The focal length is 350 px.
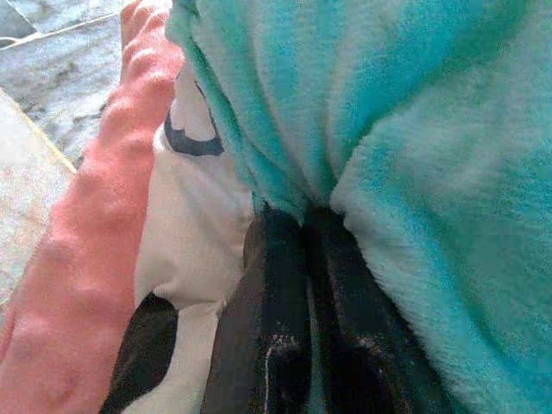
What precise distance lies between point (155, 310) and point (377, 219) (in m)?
0.07

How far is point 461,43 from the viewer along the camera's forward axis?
0.06m

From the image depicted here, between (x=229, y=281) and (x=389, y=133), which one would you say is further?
(x=229, y=281)

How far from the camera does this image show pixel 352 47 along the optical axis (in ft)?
0.20

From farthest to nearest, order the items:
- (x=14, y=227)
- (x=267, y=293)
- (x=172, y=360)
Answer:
(x=14, y=227)
(x=172, y=360)
(x=267, y=293)

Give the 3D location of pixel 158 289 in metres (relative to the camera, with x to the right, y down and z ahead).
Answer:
(-0.034, 0.024, 0.099)

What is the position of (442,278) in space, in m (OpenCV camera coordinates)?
(0.029, 0.013, 0.061)

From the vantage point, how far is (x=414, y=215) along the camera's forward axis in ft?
0.21

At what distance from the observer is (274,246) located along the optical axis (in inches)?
2.84

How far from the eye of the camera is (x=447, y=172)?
2.27 inches

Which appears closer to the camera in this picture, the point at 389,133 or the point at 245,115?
the point at 389,133

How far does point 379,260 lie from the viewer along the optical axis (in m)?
0.06

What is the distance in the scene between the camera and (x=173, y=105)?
121mm

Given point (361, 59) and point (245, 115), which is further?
point (245, 115)

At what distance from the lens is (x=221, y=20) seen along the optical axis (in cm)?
7.5

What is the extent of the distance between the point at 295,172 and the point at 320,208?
0.01m

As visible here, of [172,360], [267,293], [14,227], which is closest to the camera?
[267,293]

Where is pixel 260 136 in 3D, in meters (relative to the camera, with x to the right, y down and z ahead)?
(-0.004, -0.016, 0.084)

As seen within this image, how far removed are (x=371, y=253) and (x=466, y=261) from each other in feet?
0.05

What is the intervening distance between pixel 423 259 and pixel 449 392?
0.85 inches

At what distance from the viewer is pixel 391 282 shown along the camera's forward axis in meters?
0.06
